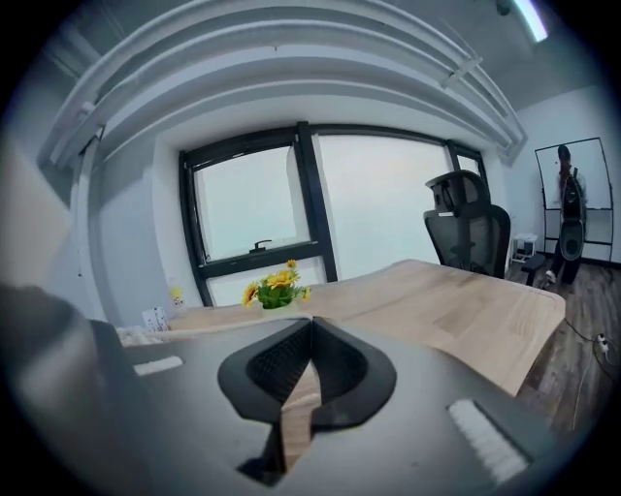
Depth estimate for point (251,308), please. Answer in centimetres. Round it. 58 centimetres
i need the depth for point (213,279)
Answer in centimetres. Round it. 92 centimetres
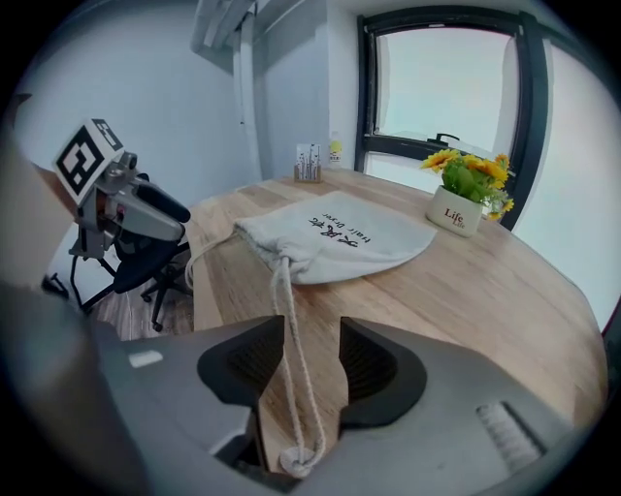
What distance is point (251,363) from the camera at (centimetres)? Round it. 6 centimetres
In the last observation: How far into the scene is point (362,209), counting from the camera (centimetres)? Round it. 31 centimetres
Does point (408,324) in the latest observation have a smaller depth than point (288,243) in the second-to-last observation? yes
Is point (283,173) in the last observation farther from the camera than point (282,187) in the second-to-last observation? yes
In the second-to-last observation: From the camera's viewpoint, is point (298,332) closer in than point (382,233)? yes
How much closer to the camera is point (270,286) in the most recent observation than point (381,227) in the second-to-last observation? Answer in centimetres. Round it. 90 centimetres
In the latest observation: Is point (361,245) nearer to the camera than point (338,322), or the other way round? point (338,322)
